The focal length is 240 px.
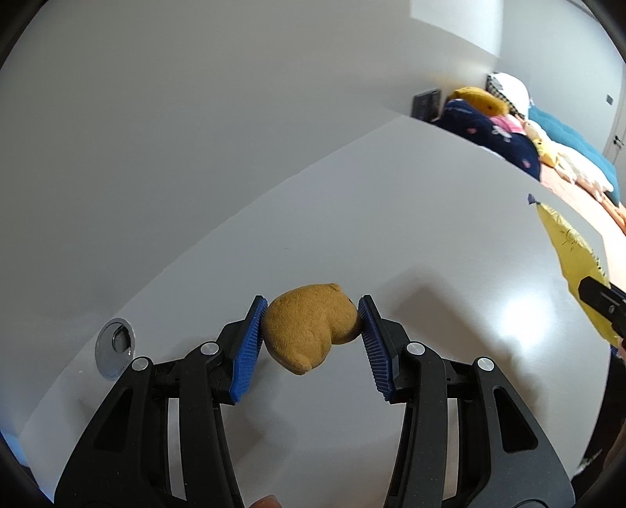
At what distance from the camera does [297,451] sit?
0.12m

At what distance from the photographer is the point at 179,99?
14.4 centimetres

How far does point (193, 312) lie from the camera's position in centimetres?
19.3

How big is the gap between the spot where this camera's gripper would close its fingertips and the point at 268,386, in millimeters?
77

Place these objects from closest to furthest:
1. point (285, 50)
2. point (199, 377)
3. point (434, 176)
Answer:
1. point (199, 377)
2. point (285, 50)
3. point (434, 176)

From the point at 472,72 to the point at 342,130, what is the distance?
3.088ft

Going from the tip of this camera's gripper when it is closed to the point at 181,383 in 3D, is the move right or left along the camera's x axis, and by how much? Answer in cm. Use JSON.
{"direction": "left", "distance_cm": 3.9}

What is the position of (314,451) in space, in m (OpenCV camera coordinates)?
(0.000, 0.137, 0.121)

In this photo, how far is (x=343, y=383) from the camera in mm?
152

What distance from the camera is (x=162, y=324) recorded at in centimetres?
18.5

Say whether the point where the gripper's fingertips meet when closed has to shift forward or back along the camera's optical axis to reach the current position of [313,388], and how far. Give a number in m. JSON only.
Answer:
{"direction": "forward", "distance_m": 0.021}

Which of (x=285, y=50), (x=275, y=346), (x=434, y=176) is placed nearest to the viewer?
(x=275, y=346)

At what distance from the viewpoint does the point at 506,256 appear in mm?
206

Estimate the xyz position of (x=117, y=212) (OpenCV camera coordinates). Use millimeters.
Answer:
(-167, -31, 153)

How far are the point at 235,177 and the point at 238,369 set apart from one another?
21.1 cm

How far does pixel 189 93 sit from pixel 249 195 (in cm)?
13.9

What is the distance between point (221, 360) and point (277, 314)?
0.105 ft

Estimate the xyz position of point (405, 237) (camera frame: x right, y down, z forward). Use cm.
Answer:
(9.1, -1.2, 23.0)

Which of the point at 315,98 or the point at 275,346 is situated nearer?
the point at 275,346

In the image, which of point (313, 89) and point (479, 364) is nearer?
point (479, 364)

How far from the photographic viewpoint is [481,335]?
0.527ft

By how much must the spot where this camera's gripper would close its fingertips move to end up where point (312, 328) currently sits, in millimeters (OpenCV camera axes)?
(-1, -3, -37)

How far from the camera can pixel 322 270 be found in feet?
0.70

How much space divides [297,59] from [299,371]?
0.27 meters

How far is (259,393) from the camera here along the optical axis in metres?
0.15

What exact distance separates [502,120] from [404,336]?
30.32 inches

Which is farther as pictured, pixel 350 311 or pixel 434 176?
pixel 434 176
